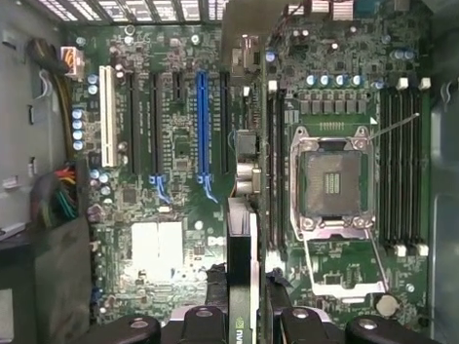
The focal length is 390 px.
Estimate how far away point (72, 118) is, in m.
0.334
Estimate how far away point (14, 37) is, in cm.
25.8
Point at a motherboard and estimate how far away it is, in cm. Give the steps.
Location: (332, 100)
Edge pixels: (88, 165), (428, 165)
Apparent span = 428 - 88 = 340 px
Physical span ≈ 30.7 cm
Depth = focal length · physical span / apparent span = 390 · 30.7 / 340 = 35.2 cm
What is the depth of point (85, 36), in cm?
33.4
